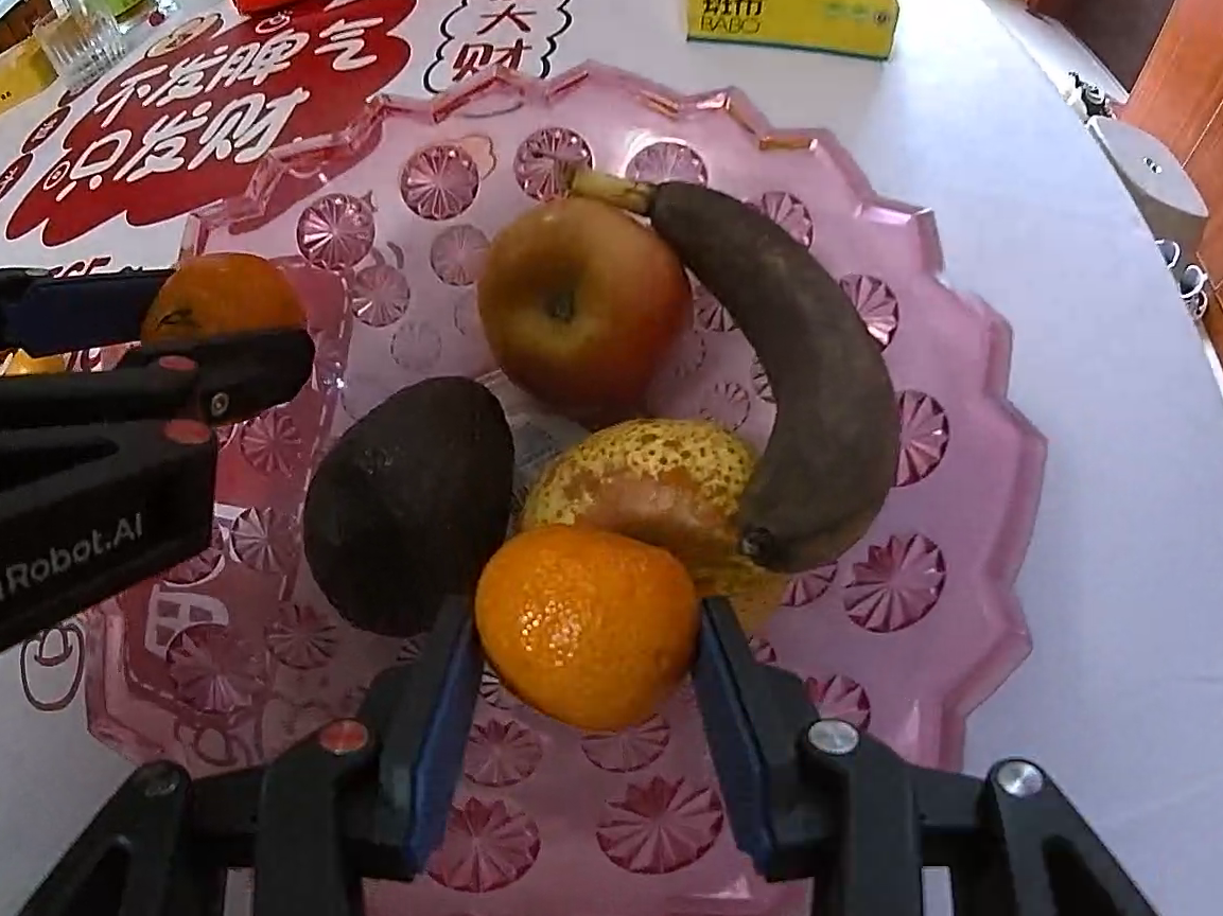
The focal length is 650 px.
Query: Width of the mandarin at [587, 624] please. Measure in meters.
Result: Around 0.036 meters.
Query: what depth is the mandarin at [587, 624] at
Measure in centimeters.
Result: Around 8.9 centimeters.
